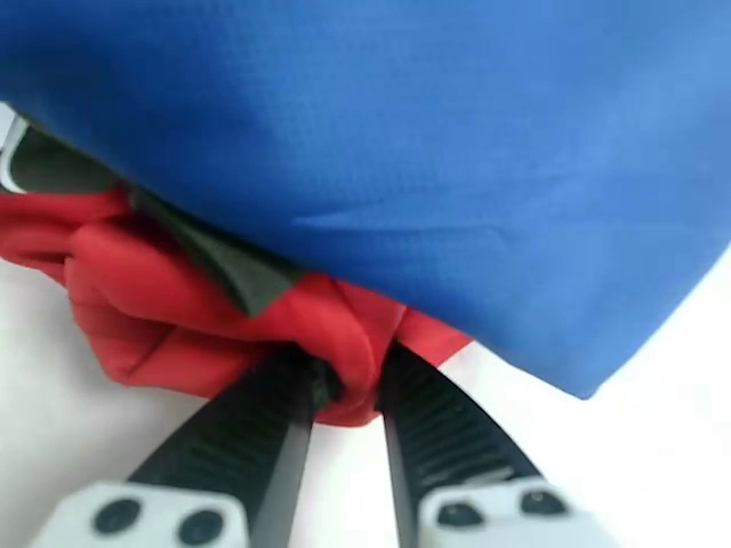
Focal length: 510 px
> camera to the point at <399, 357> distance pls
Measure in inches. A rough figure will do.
5 inches from the camera.
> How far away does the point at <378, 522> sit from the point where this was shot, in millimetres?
Approximately 129 millimetres.
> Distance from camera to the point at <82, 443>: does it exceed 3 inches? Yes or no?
Yes.
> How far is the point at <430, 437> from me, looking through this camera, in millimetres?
Maybe 91 millimetres.
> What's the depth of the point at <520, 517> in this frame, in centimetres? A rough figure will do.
The camera is 7 centimetres from the point at <520, 517>.
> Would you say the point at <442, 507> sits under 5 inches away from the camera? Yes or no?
Yes.
